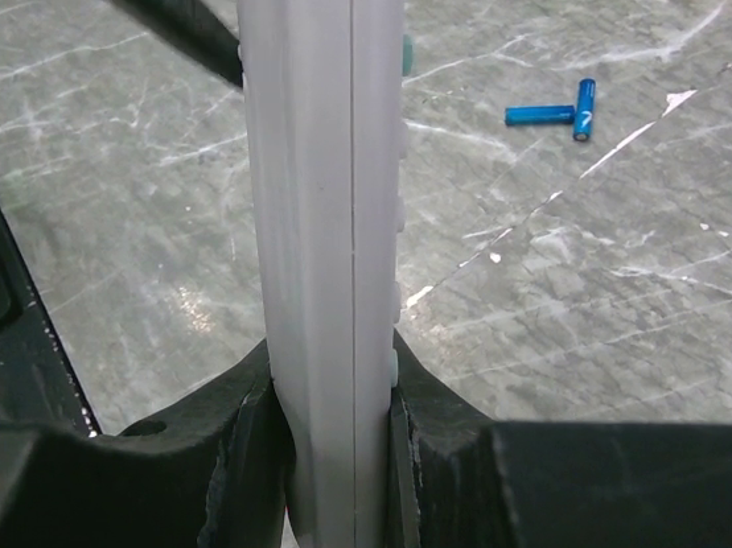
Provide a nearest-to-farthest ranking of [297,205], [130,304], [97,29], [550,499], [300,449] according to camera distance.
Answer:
[550,499] < [297,205] < [300,449] < [130,304] < [97,29]

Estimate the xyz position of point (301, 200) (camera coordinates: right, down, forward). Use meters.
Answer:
(-0.008, -0.010, 0.067)

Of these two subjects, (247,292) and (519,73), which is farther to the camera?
(519,73)

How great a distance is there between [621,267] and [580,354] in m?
0.06

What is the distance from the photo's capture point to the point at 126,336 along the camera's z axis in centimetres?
33.1

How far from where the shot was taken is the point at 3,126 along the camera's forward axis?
0.41m

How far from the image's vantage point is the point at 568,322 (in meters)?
0.30

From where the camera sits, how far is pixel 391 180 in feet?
0.23

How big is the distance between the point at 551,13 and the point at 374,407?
0.38 metres

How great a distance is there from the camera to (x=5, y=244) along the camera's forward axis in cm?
36.7

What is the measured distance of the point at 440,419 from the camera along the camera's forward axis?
0.260 ft

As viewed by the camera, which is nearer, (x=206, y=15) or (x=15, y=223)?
(x=206, y=15)

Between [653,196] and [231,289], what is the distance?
0.875 ft

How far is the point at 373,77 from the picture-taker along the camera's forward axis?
0.06 metres

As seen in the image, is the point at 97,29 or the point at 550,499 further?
the point at 97,29

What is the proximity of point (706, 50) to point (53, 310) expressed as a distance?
47.1cm

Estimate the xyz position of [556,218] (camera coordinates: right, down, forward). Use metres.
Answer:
(0.116, -0.034, 0.319)

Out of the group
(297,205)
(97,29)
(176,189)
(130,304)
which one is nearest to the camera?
(297,205)

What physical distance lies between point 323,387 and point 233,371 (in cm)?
2.9

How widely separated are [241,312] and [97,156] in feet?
0.59

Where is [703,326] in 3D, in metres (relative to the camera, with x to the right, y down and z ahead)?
(0.184, 0.029, 0.286)

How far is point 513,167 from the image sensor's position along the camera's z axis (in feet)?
1.10

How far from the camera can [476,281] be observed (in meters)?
0.31
